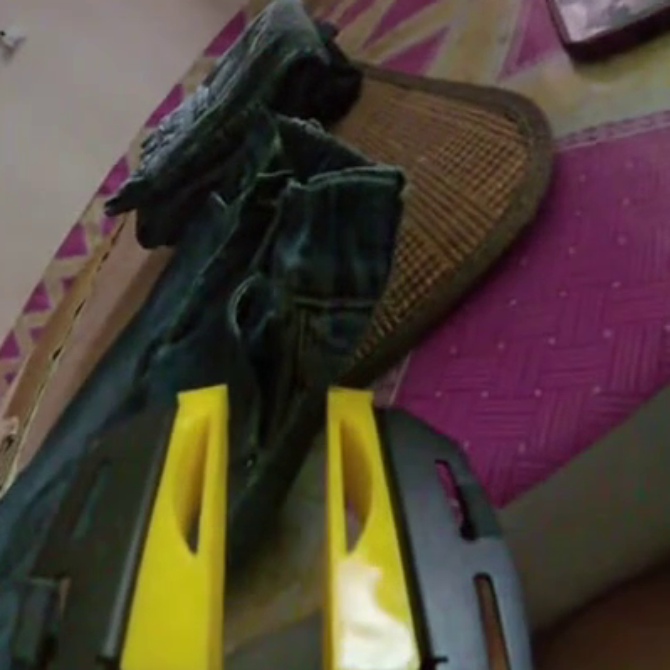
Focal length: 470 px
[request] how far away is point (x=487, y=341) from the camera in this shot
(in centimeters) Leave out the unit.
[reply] 27.1
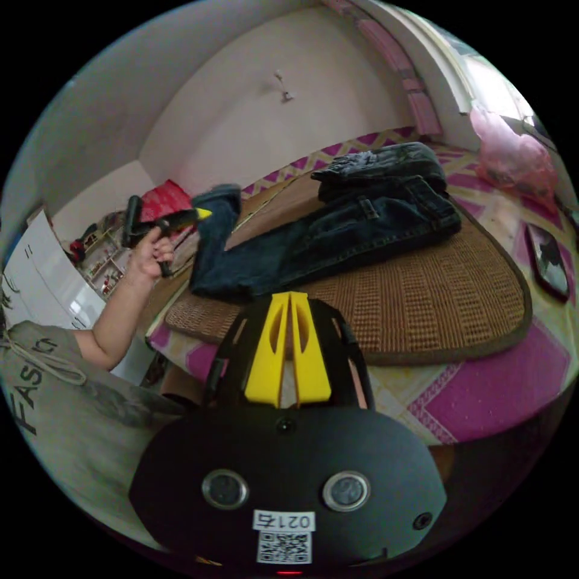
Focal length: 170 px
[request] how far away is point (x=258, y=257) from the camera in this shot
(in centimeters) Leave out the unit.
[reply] 55.4
